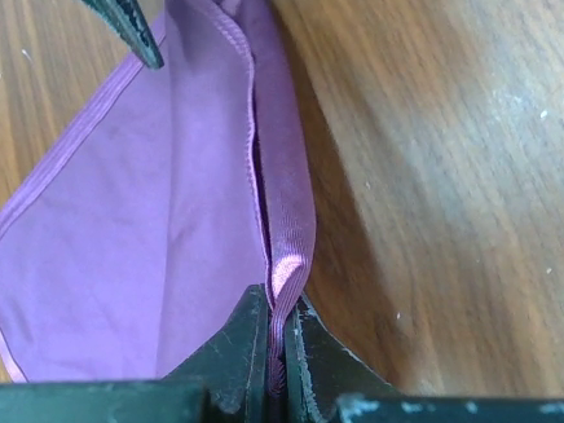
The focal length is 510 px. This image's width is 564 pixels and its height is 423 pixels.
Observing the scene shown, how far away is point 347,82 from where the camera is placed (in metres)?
0.22

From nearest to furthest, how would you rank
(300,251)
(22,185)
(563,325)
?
1. (300,251)
2. (563,325)
3. (22,185)

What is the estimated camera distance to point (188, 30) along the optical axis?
0.798ft

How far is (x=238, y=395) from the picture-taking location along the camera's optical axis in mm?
70

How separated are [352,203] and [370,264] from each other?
0.03 m

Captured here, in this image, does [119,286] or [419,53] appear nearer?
[419,53]

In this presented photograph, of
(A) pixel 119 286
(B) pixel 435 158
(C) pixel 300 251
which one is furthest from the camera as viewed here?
(A) pixel 119 286

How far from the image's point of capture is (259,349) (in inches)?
3.75

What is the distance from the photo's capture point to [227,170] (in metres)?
0.23

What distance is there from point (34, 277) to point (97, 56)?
0.13m

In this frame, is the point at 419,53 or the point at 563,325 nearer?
the point at 563,325

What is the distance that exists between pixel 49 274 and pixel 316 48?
0.19 m

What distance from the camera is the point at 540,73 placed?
0.19 metres

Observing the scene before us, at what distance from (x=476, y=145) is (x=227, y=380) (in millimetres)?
156

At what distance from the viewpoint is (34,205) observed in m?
0.30

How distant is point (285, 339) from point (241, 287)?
12.2cm

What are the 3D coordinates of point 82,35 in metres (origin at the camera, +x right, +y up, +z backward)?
(-0.115, 0.101, -0.295)

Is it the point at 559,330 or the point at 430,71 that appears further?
the point at 430,71

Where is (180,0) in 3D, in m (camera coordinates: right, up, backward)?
(-0.048, 0.099, -0.244)

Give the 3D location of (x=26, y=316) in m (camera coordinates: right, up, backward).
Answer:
(-0.148, -0.061, -0.290)

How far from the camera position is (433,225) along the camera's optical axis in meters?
0.20

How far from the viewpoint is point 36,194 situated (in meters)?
0.30

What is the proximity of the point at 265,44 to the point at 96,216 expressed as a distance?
5.11 inches
